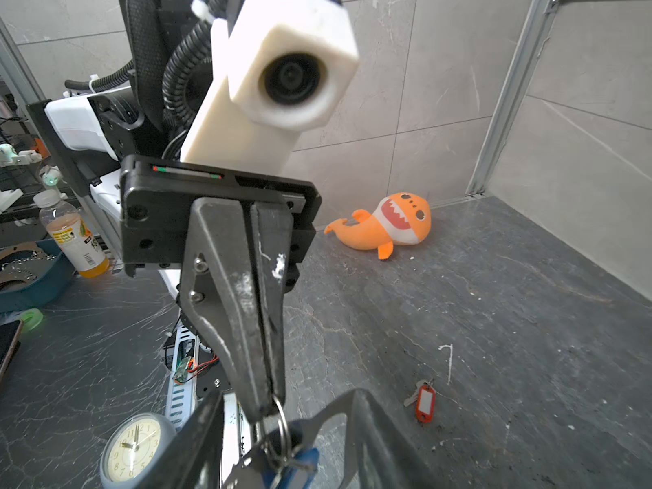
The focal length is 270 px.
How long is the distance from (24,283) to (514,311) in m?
1.016

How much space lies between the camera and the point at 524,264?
63.2 cm

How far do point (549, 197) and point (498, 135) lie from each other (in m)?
0.196

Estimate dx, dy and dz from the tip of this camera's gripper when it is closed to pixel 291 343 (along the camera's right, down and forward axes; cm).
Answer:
(-5.1, 11.4, 38.9)

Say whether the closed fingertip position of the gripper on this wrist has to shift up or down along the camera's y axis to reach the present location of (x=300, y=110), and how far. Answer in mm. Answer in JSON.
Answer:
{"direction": "up", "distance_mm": 93}

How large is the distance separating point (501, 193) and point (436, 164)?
0.195m

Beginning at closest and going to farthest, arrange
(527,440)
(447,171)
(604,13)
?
(527,440) → (604,13) → (447,171)

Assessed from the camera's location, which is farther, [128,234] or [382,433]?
[128,234]

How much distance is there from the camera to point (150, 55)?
13.0 centimetres

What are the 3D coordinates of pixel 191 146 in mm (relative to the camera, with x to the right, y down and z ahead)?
(-61, -41, 115)

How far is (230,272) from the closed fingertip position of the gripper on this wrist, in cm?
4.7

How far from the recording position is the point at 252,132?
116mm

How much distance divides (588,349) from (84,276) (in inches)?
38.78

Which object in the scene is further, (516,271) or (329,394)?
(516,271)

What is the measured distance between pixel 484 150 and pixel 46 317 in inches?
44.95

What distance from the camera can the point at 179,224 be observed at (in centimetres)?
11.5

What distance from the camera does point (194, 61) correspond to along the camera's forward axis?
115 mm

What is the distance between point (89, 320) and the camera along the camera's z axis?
1.640 ft

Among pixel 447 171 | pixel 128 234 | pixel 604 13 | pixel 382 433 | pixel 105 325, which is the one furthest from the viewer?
pixel 447 171

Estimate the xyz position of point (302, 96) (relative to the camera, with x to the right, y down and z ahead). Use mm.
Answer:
(-8, -46, 90)

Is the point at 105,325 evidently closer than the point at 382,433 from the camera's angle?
No

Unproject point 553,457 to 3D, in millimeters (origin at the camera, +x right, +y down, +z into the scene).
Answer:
(277, 246, 384)

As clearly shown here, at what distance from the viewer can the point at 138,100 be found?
14.9 cm

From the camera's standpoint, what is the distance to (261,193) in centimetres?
12.8

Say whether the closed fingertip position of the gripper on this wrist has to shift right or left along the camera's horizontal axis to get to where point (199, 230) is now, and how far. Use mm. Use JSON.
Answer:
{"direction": "left", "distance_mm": 38}

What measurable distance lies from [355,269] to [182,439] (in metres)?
0.557

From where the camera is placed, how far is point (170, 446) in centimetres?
6.5
